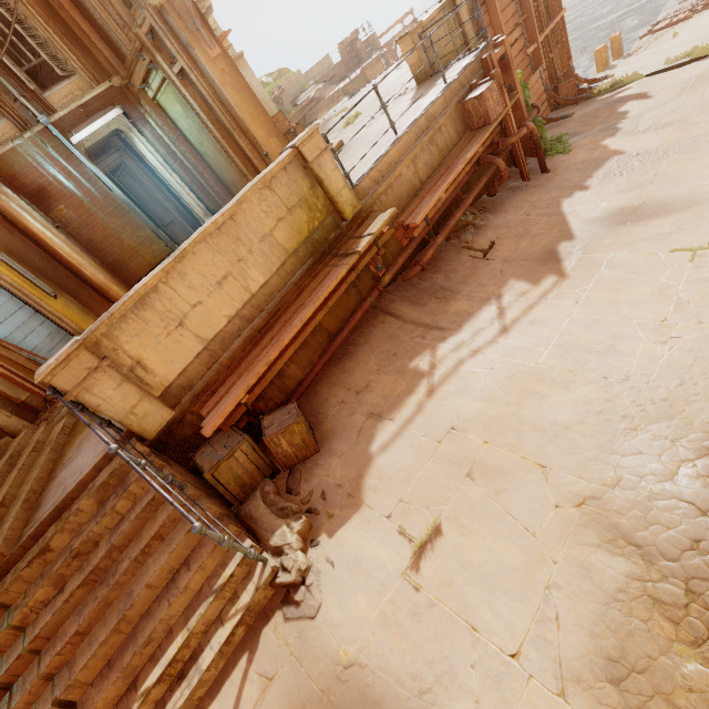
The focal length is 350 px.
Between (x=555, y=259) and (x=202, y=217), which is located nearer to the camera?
(x=555, y=259)

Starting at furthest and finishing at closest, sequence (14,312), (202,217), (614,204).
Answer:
(202,217), (14,312), (614,204)

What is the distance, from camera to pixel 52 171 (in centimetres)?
930

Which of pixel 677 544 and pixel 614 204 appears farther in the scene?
pixel 614 204

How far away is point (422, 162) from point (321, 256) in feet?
10.9

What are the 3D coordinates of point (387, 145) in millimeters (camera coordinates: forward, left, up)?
(7051, -650, 4153)

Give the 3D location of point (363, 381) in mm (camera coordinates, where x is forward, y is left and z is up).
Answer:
(5766, -153, -441)

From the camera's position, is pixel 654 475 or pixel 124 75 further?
pixel 124 75

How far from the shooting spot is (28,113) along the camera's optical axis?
8.95 meters

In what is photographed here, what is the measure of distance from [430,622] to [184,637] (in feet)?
8.04

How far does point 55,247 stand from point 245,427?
7766 mm

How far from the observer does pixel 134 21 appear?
8312 mm

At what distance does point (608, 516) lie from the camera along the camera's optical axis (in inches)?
122

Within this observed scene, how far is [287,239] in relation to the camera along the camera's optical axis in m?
5.84

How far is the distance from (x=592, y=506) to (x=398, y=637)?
2080mm

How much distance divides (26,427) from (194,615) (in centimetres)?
598

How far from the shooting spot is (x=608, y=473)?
3.35 meters

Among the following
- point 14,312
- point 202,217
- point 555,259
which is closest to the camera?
point 555,259

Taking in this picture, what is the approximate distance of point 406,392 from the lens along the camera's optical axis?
524 centimetres

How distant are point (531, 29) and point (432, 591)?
16779 mm

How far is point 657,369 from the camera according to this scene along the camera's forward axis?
3.97 m

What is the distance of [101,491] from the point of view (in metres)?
4.43

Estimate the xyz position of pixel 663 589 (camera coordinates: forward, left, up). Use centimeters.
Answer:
(261, -227, -173)
